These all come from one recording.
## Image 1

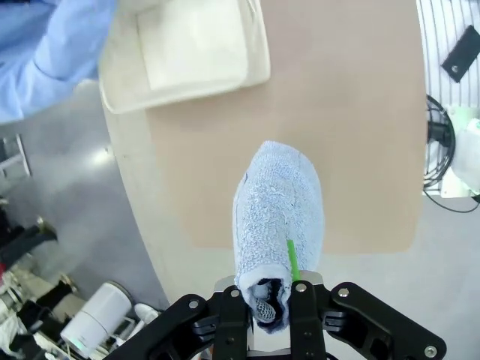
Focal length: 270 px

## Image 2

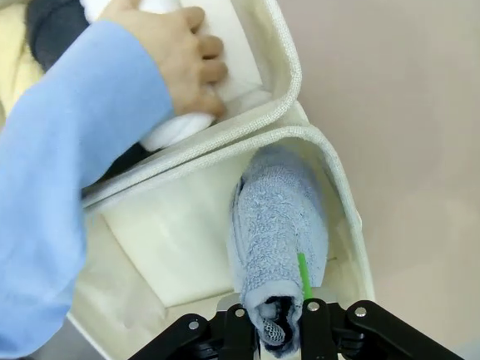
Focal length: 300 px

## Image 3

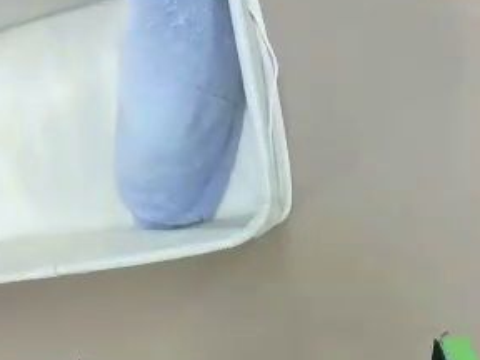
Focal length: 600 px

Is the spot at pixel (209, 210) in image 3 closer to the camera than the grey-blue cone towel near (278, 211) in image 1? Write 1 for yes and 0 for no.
0
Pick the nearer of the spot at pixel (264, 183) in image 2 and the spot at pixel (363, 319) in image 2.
The spot at pixel (363, 319) in image 2.
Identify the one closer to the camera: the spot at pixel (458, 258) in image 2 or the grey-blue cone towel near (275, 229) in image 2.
The grey-blue cone towel near (275, 229) in image 2.
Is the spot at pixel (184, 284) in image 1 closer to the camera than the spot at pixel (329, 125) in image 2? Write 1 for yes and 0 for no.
0
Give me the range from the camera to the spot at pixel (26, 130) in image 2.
0.14 m.
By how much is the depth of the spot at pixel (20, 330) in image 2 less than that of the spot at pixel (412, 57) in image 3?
0.30 m.
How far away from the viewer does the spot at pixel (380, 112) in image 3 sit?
0.46 m.
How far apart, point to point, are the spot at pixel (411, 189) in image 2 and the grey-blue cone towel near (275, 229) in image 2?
0.27 m.
